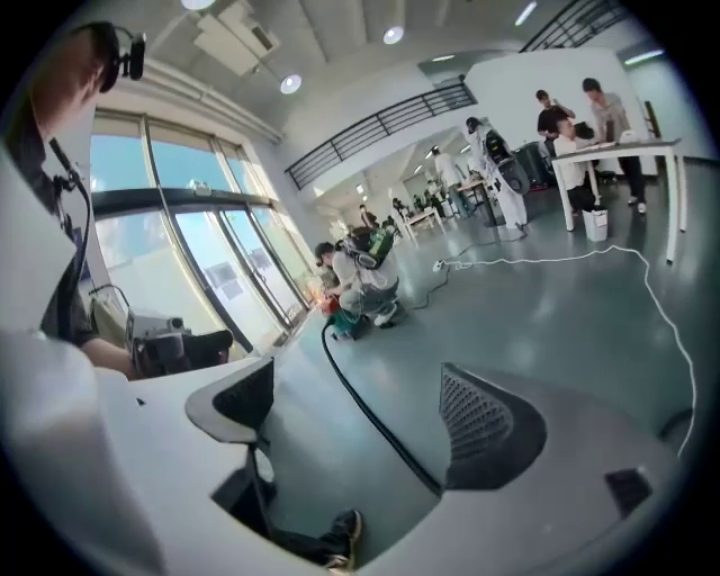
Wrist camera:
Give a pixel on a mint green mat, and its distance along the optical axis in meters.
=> mint green mat not visible
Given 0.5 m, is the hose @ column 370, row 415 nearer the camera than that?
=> no
